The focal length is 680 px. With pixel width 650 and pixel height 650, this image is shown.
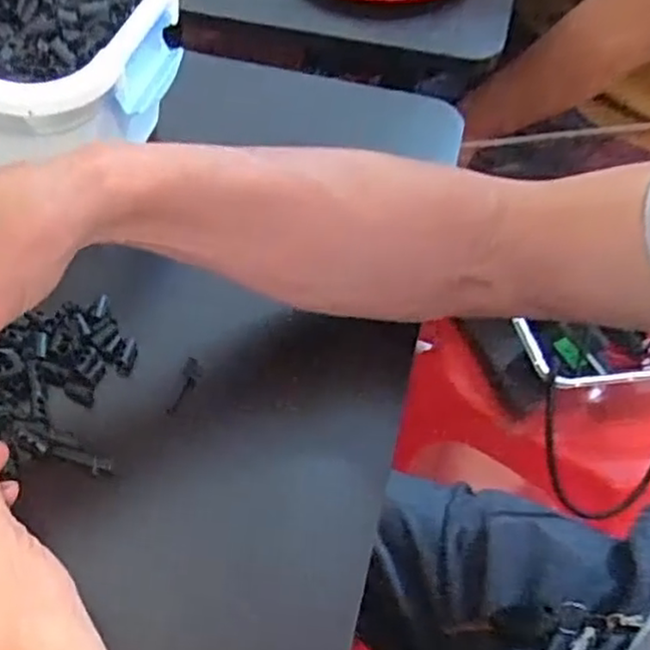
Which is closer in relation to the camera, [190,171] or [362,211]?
[190,171]

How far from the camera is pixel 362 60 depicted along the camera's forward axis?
66.2 centimetres

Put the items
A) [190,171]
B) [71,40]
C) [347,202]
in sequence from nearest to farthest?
[190,171] → [347,202] → [71,40]

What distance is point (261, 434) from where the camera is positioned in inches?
17.34

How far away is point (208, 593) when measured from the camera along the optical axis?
0.410 meters

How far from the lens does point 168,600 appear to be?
0.402 meters

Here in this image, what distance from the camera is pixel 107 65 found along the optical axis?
37.4 centimetres

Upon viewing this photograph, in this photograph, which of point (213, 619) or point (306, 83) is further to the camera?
point (306, 83)

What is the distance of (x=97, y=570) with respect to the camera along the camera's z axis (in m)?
0.391

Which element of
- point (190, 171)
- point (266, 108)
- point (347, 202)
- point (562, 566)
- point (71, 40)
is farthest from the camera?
point (266, 108)

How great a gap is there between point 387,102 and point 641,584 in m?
0.404

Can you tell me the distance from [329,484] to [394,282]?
0.139 m

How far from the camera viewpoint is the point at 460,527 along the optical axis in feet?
1.885

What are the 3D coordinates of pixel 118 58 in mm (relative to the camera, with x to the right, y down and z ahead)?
(-119, -150, 381)

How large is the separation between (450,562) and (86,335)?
34.7cm

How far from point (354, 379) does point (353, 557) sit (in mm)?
112

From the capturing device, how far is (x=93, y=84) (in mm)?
366

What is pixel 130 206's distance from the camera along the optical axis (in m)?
0.285

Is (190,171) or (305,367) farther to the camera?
(305,367)

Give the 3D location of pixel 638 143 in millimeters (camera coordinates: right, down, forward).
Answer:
(327, -194, 890)

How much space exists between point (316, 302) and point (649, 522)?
328 millimetres

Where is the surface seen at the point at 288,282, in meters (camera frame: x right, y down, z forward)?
(-0.023, -0.021, 0.370)

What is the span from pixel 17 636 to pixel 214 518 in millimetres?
196
